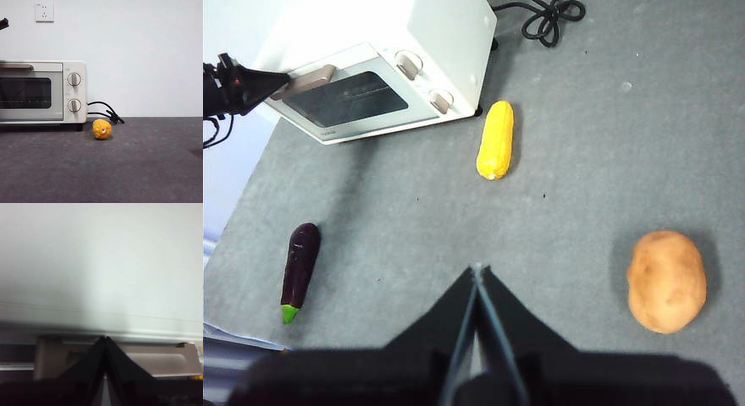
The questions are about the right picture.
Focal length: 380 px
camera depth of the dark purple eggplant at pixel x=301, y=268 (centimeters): 63.2
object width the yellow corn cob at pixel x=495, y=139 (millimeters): 43
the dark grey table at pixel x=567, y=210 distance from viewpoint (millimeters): 466
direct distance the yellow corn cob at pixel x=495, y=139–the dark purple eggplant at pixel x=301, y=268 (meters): 0.388
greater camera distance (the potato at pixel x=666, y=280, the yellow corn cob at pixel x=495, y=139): yellow corn cob
